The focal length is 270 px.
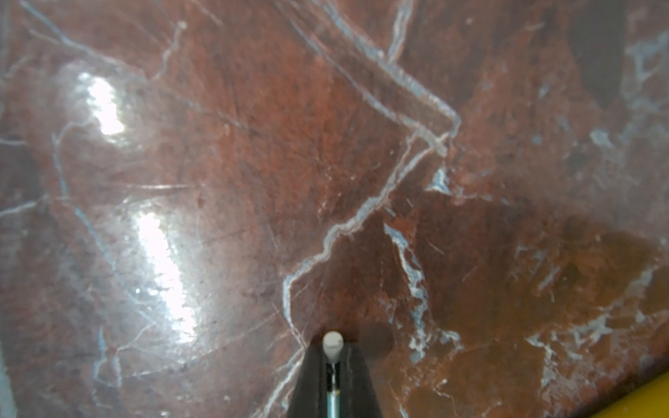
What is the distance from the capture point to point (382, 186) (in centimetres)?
7.8

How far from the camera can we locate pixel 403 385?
0.345 feet

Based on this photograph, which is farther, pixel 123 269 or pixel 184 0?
pixel 123 269

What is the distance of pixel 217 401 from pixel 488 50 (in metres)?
0.139

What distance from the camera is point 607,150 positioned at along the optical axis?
0.079 metres

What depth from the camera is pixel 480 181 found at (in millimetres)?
80

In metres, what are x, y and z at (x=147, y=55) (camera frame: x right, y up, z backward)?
(-0.044, 0.034, -0.063)

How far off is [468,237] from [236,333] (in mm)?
83

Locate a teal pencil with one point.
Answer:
[333, 413]

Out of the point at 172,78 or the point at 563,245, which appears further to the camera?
the point at 563,245

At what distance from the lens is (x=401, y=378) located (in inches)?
4.09

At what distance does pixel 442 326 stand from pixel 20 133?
0.443 ft

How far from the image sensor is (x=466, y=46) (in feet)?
0.222

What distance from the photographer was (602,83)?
0.073 metres

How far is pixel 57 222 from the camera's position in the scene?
0.245 feet

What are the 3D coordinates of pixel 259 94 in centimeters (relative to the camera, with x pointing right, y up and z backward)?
(-1.9, 2.7, -6.8)

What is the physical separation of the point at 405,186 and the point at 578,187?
0.181 ft
